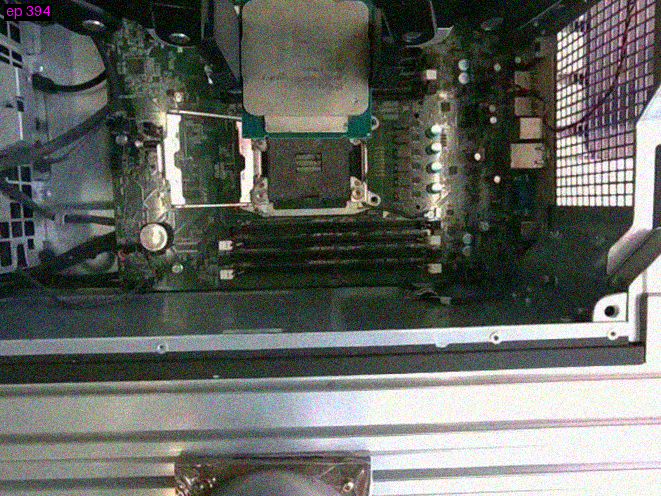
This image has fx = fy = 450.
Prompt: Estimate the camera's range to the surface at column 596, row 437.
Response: about 36.5 cm

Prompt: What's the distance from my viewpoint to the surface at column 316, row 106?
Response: about 15.3 cm

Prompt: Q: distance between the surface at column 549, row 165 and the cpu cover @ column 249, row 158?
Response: about 20.4 cm

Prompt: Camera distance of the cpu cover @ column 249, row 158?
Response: about 31.4 cm

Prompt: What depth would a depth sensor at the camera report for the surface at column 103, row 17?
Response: about 10.3 cm

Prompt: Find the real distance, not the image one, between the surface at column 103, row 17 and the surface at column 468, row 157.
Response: about 26.9 cm

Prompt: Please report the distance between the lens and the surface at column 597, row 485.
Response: about 36.9 cm

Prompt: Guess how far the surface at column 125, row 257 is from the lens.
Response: about 32.6 cm

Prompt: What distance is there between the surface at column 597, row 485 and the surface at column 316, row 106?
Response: about 39.8 cm

